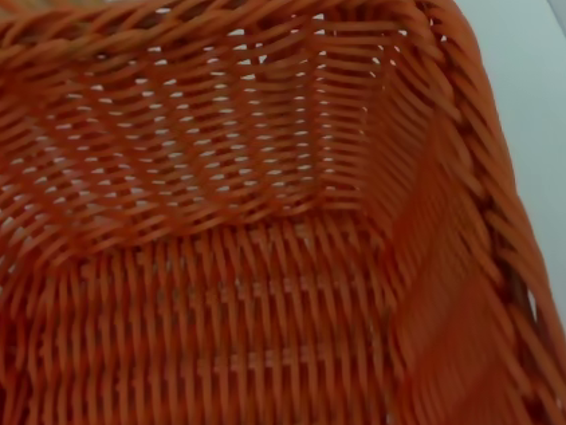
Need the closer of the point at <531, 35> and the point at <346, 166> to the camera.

The point at <346, 166>

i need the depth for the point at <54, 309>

320 mm

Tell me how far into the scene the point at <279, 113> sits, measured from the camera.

283 mm

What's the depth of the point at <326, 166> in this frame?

311 mm

